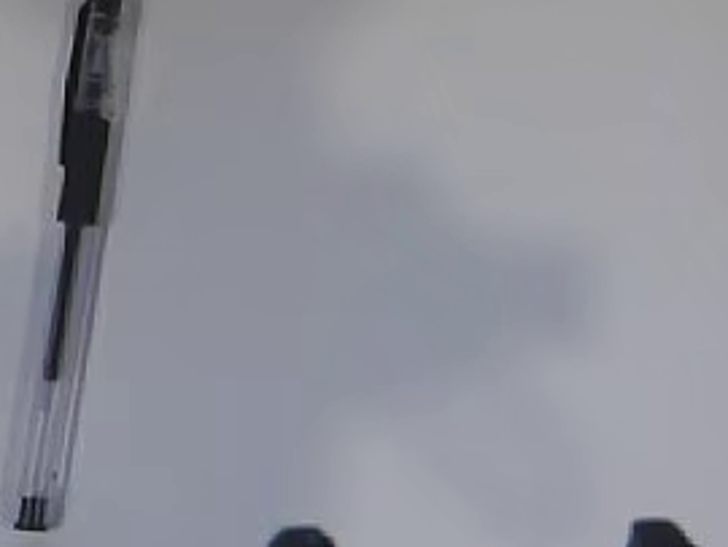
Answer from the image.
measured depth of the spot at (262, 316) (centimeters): 36.5
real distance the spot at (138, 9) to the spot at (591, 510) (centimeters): 19.0
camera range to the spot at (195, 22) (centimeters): 38.5
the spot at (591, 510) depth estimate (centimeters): 35.0
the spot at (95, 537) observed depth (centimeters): 35.5
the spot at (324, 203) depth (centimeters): 37.1
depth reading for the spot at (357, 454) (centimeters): 35.6
